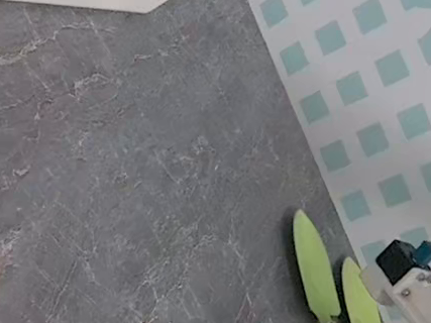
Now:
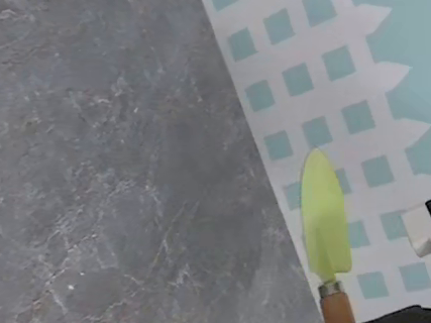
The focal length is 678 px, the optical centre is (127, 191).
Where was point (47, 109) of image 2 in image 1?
[135, 165]
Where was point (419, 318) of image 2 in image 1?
moved
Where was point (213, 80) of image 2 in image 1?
[288, 140]
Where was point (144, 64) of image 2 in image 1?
[223, 124]
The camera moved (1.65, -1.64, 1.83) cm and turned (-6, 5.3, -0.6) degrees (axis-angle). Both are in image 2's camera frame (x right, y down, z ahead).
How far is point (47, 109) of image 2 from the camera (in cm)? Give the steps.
Match in image 1: (135, 165)
Lens distortion: small, but non-square pixels can throw off triangulation
Depth by eye: about 48.6 cm
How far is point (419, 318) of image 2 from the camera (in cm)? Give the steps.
Match in image 1: it moved, so can't triangulate
Depth by eye: about 45.9 cm
